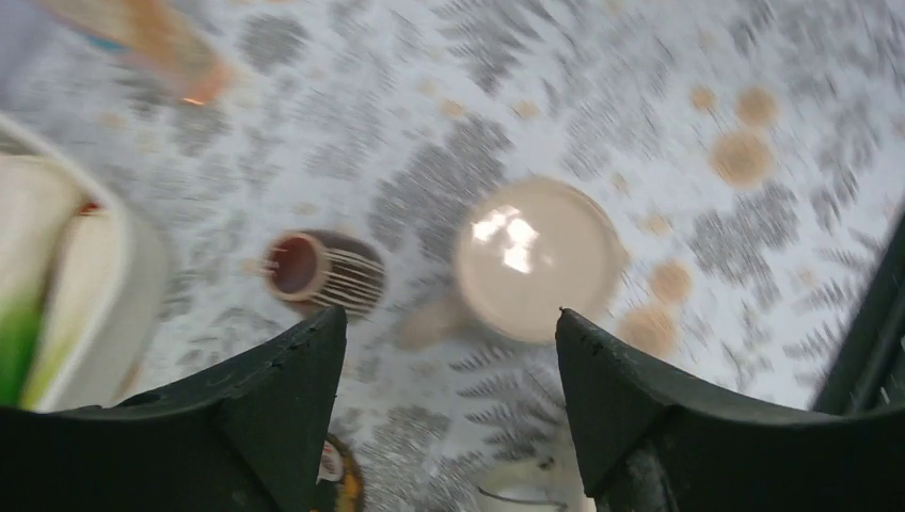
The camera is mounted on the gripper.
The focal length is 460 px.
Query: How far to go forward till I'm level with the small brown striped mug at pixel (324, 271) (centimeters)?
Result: 9 centimeters
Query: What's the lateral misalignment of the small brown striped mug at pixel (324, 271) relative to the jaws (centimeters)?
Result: 7 centimeters left
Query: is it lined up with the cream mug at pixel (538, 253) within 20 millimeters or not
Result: no
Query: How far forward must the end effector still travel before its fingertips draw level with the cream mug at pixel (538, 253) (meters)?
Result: 0.05 meters
